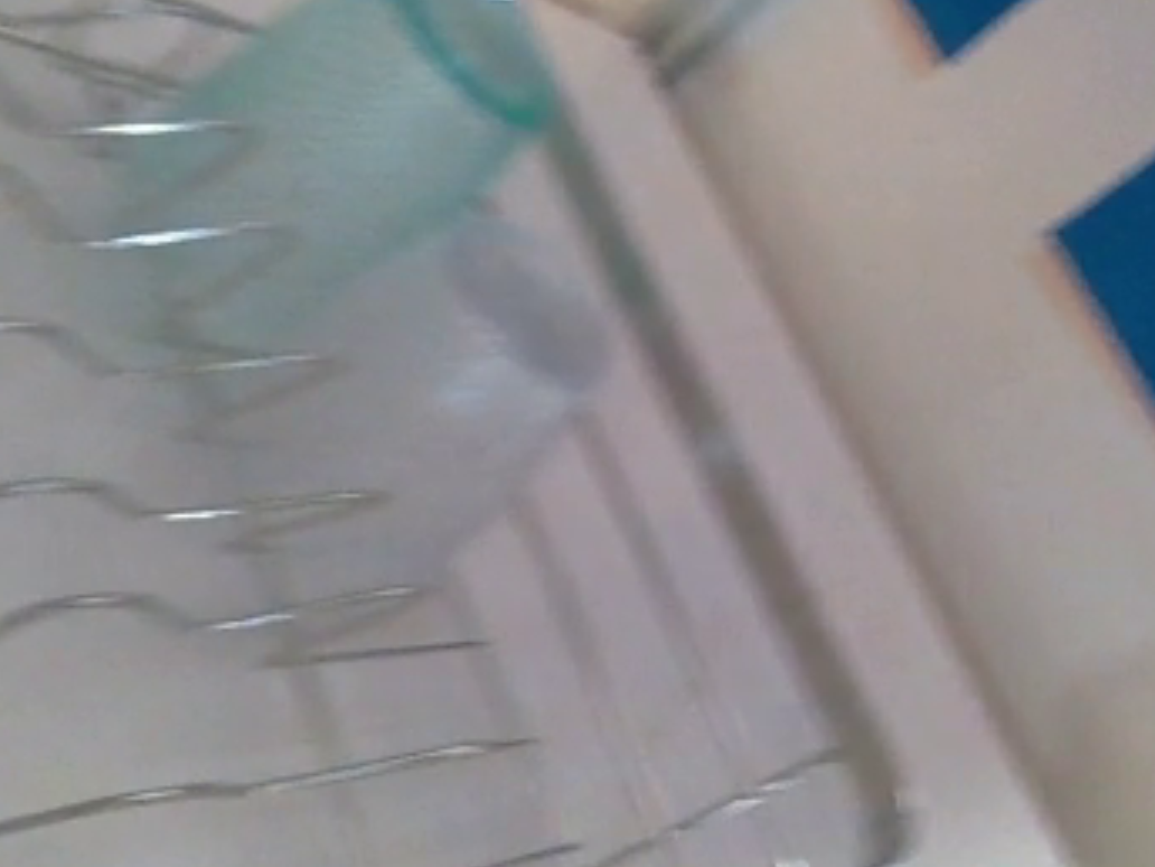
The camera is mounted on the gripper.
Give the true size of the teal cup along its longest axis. 115 millimeters.
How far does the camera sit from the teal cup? 309 millimeters.
